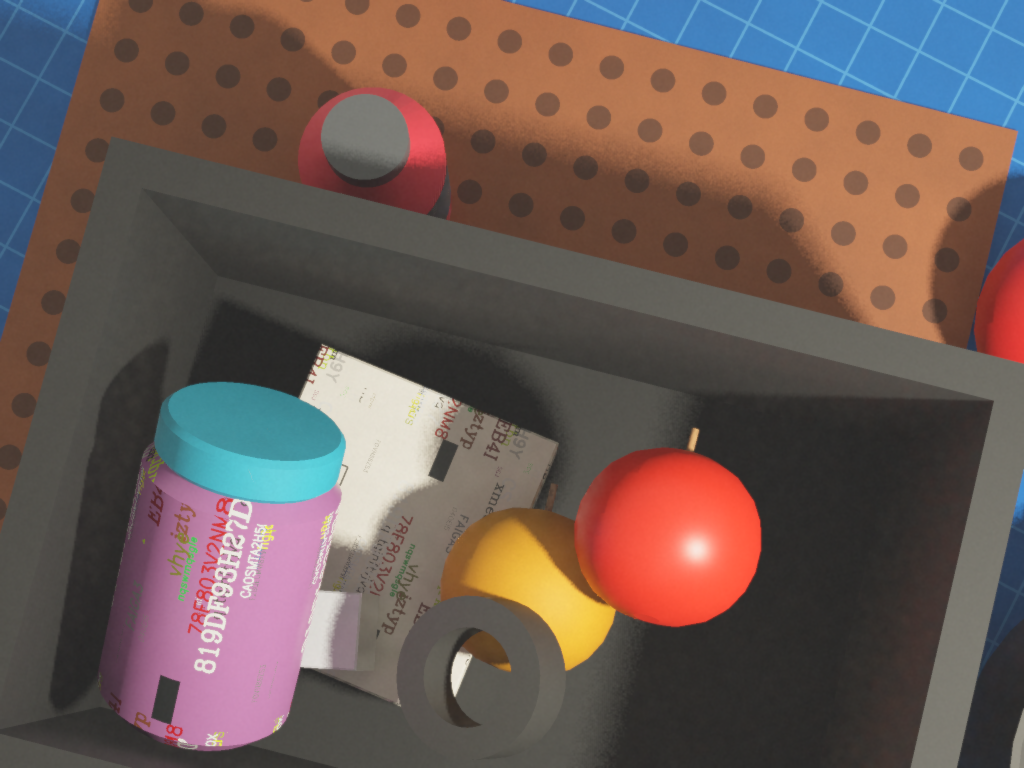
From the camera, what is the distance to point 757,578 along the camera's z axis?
791mm

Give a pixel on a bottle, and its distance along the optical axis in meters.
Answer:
(377,151), 0.698 meters

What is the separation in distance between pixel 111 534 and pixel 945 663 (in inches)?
11.59

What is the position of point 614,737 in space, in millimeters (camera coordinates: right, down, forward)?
(39, 136, 784)

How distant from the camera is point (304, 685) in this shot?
0.787 m

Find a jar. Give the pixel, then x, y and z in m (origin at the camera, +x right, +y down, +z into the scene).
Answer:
(221, 565), at (-0.090, 0.056, 0.632)

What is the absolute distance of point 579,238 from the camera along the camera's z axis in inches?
31.86

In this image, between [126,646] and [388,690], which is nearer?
[126,646]

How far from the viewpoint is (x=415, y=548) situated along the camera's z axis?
733mm

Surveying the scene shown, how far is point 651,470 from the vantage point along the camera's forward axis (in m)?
0.650

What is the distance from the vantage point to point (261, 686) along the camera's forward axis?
657 mm

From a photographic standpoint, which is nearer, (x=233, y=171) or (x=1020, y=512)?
(x=233, y=171)

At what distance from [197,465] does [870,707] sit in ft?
0.824

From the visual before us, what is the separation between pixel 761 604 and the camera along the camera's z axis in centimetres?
79.0

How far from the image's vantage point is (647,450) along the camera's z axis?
66.3cm

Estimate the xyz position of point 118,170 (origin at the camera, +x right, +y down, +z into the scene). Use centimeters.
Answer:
(-12.3, -6.7, 63.9)

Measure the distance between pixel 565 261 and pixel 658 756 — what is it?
0.777ft

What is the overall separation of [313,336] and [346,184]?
0.104 m

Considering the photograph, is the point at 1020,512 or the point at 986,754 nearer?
the point at 986,754
